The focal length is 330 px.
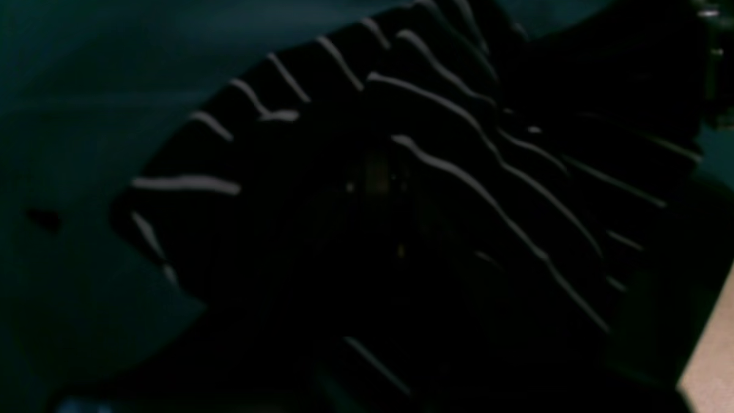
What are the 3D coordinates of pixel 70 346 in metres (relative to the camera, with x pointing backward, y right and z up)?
(-0.170, -0.150, -0.071)

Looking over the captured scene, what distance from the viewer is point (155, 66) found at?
0.695ft

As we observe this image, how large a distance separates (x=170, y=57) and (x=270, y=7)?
0.073m

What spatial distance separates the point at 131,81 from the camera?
0.209 metres

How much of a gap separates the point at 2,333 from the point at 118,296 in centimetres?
5.8

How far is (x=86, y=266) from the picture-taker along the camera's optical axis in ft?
0.593

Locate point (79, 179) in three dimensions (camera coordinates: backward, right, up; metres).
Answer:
(-0.193, -0.163, 0.015)

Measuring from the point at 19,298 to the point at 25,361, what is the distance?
32mm

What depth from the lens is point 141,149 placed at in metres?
0.199

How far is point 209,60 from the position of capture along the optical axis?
0.214 meters

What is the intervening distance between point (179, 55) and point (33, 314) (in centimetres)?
16.6

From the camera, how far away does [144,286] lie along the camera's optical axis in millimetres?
180

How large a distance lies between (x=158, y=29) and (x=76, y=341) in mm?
189

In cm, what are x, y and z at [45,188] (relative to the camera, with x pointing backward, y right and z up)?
(-19.1, -18.1, 1.0)

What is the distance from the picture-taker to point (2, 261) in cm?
18.0

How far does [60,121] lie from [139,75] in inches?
2.04

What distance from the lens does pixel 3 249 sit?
0.594ft

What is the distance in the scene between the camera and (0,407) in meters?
0.162
